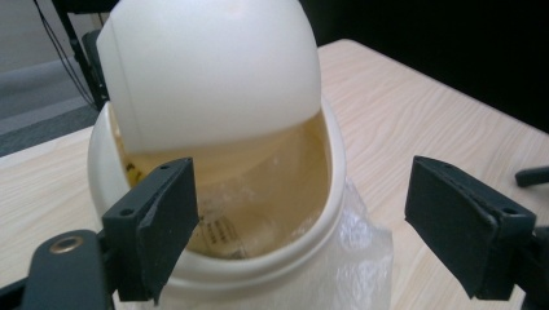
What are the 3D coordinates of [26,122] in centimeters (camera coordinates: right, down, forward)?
(-113.2, -15.2, 127.1)

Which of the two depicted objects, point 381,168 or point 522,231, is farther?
point 381,168

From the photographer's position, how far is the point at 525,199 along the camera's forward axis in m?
0.347

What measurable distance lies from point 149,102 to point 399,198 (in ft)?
0.999

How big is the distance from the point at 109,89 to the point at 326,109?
0.099 m

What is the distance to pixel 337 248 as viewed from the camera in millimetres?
154

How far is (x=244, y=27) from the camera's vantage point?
112 millimetres

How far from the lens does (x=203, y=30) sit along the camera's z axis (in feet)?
0.348

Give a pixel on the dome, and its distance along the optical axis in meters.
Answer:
(209, 71), 0.107 meters

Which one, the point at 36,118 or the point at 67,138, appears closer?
the point at 67,138

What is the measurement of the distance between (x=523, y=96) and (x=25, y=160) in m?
0.942

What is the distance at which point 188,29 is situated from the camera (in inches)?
4.11

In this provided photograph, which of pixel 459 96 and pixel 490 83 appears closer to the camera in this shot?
pixel 459 96

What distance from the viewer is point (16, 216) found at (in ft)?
0.877

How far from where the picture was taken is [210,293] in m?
0.111

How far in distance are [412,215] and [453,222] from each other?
0.019 m

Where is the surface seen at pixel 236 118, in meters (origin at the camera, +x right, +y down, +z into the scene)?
(-0.016, -0.015, 0.115)

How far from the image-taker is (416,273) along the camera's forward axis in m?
0.266
